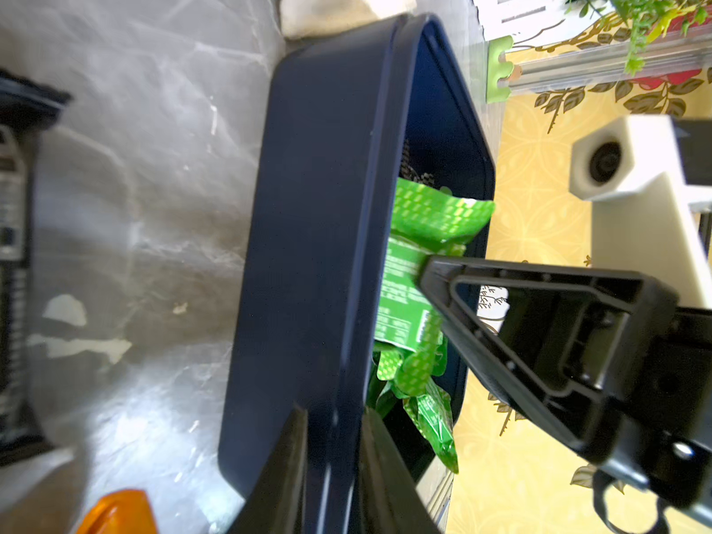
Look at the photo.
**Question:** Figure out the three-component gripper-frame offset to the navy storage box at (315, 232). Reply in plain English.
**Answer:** To get to the navy storage box at (315, 232): 0.4 centimeters to the left, 5.0 centimeters up and 3.2 centimeters forward.

